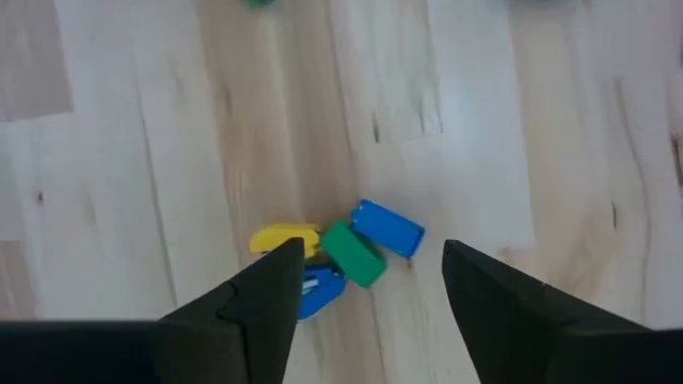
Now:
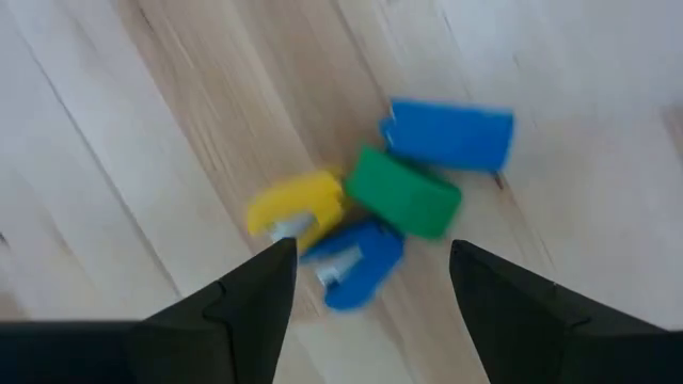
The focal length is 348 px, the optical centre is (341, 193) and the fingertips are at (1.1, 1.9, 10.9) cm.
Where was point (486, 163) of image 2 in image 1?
[404, 251]
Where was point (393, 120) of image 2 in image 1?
[359, 209]
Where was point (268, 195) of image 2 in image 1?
[267, 231]
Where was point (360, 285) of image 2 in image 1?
[309, 307]
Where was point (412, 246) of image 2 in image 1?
[349, 288]
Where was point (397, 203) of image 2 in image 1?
[348, 258]
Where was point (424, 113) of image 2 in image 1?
[377, 213]
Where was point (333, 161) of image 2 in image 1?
[315, 223]
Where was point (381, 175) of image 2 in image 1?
[343, 240]
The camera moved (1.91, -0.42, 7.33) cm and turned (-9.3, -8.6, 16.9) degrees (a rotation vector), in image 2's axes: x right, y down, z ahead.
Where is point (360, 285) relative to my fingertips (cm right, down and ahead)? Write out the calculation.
In image 1: (309, 307)
Lens distortion: small
With the camera's turn undone = (309, 307) rotated by (9.3, 8.6, -16.9) degrees = (386, 245)
Shift in y = 245 − 285 = -40 px
Pixels from centre = 245 − 193 = 52 px
Depth = (focal length × move down − pixels from centre × move ahead) / shift = (348 × (-0.42) − 52 × 7.33) / (-40) = (-146.16 − 381.16) / (-40) = -527.32 / (-40) = 13.2 cm
Right of the camera = (x − centre x) × depth / focal length = (360 − 341) × 13.2 / 348 = 0.7 cm
Down from the camera = (y − centre y) × depth / focal length = (285 − 193) × 13.2 / 348 = 3.5 cm
Offset = (right, down, depth) − fingertips = (0.7, 3.5, 13.2) − (1.1, 1.9, 10.9) = (-0.4, 1.6, 2.3) cm
Between the fingers? no
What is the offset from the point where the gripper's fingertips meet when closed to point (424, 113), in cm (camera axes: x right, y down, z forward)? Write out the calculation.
In image 1: (377, 213)
Lens distortion: small
With the camera's turn undone = (377, 213) rotated by (9.3, 8.6, -16.9) degrees = (427, 137)
Shift in y = 137 − 113 = 24 px
Pixels from centre = 137 − 193 = -56 px
Depth = (focal length × move down − pixels from centre × move ahead) / shift = (348 × (-0.42) − (-56) × 7.33) / 24 = (-146.16 − (-410.48)) / 24 = 264.32 / 24 = 11.0 cm
Right of the camera = (x − centre x) × depth / focal length = (424 − 341) × 11.0 / 348 = 2.6 cm
Down from the camera = (y − centre y) × depth / focal length = (113 − 193) × 11.0 / 348 = -2.5 cm
Offset = (right, down, depth) − fingertips = (2.6, -2.5, 11.0) − (1.1, 1.9, 10.9) = (1.5, -4.4, 0.1) cm
Between the fingers? no
